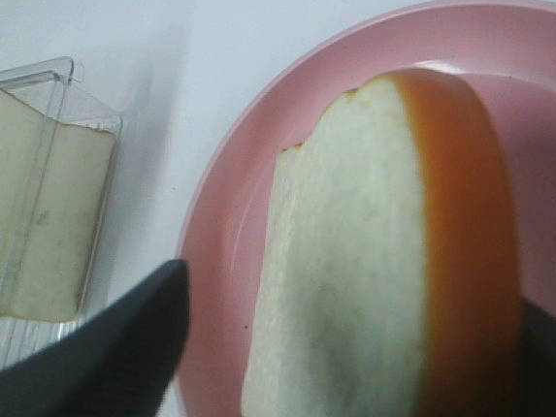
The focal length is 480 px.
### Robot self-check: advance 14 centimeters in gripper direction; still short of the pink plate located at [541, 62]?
no

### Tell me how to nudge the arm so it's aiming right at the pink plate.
8.8 centimeters right, 4.3 centimeters up

